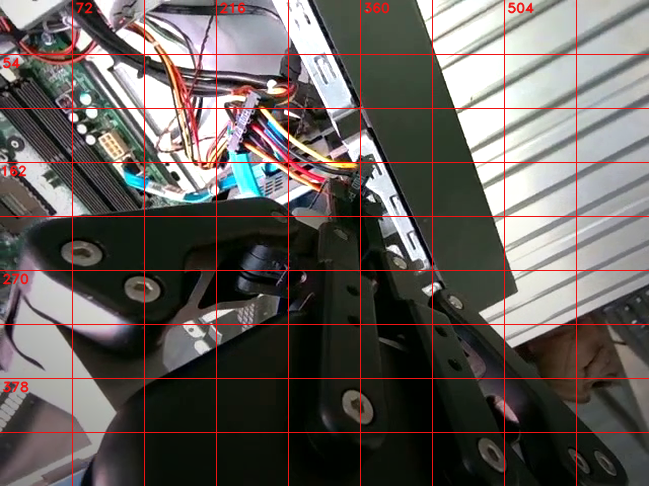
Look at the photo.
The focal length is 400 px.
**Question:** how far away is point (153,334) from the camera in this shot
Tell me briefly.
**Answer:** About 6.8 cm.

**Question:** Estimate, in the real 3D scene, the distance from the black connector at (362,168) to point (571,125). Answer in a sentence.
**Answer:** My estimate is 30.6 cm.

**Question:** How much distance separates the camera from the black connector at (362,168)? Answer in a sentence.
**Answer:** The black connector at (362,168) sits about 16.0 cm away.

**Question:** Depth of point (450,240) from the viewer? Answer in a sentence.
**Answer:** It's about 20.2 cm away.

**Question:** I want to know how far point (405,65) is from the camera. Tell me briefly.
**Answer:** Roughly 16.2 cm.

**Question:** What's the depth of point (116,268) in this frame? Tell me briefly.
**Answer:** 7.0 cm or so.

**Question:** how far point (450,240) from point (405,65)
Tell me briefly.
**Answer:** roughly 8.7 cm

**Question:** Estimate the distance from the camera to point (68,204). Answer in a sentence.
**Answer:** It's 33.6 cm away.

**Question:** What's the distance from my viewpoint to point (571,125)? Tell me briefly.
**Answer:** Estimated at 36.6 cm.

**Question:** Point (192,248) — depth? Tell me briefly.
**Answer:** Roughly 8.5 cm.

